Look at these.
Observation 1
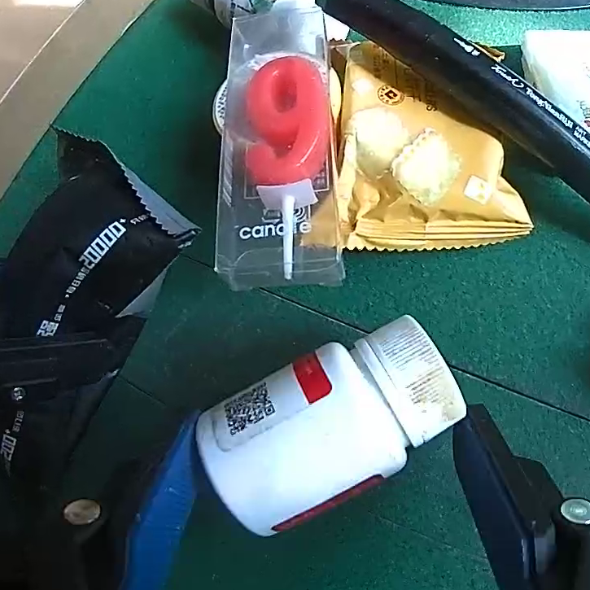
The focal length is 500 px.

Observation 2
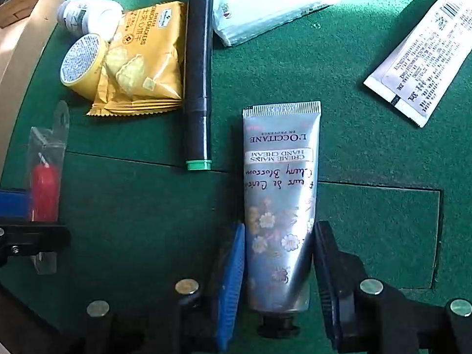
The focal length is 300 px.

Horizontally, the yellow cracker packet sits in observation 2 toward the left.
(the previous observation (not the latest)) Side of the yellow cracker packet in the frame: right.
